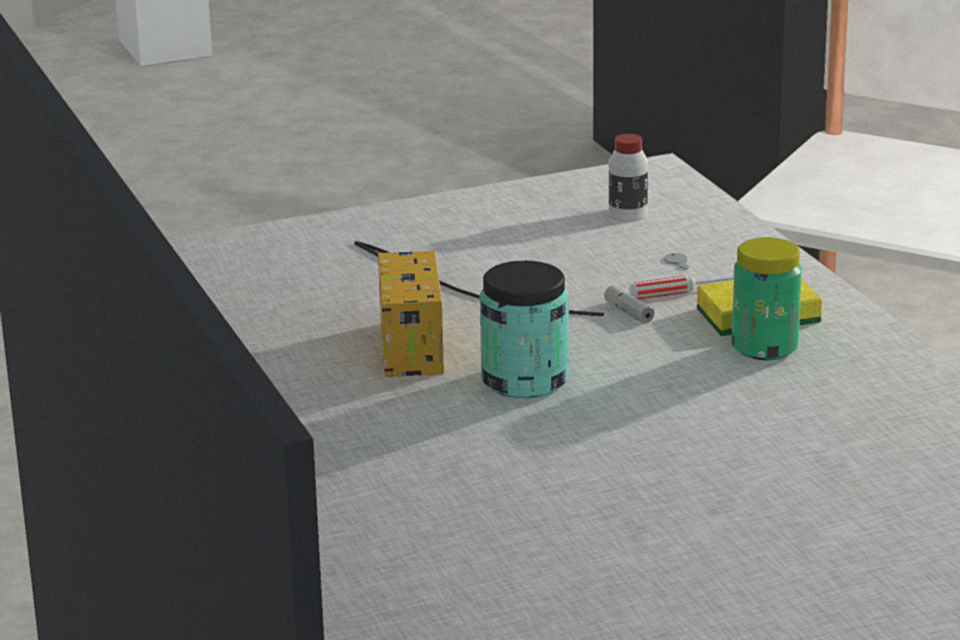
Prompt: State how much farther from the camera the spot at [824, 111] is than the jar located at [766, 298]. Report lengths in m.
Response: 2.05

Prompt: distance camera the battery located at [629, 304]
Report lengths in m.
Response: 2.42

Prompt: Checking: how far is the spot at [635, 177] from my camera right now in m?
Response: 2.63

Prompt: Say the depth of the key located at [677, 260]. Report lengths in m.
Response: 2.55

